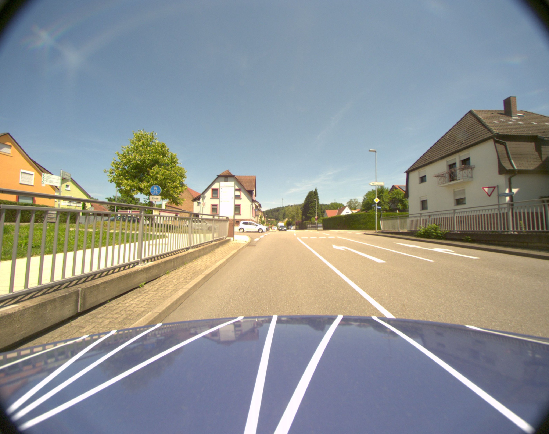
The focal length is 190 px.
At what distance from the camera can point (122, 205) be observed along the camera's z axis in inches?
1934

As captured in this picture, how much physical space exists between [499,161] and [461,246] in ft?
29.8

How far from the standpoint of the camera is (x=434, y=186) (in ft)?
60.9

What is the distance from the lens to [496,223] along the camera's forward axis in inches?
532

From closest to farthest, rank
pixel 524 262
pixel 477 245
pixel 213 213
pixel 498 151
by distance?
1. pixel 524 262
2. pixel 477 245
3. pixel 498 151
4. pixel 213 213

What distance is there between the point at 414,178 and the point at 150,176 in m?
25.5

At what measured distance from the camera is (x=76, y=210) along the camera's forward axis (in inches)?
112

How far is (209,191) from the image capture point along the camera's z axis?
33.8 meters

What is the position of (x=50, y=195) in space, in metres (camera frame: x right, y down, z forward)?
(-27.79, -2.92, 23.78)

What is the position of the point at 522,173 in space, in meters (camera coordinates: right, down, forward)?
(16.46, -3.04, 12.86)

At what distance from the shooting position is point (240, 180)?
3738 centimetres

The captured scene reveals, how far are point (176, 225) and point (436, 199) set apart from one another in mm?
22281

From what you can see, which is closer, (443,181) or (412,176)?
(443,181)

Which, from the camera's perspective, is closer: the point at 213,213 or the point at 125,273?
the point at 125,273

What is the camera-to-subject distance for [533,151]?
1348 centimetres

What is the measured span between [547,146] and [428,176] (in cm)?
695

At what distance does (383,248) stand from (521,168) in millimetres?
12371

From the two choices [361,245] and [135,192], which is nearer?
[361,245]

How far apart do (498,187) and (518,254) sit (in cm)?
961

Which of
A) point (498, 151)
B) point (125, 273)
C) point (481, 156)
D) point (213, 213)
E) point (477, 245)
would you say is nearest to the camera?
point (125, 273)

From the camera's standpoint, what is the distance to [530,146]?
13.5m

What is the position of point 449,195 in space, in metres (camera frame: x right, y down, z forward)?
(15.39, -2.05, 17.01)

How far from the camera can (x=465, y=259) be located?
7159 mm
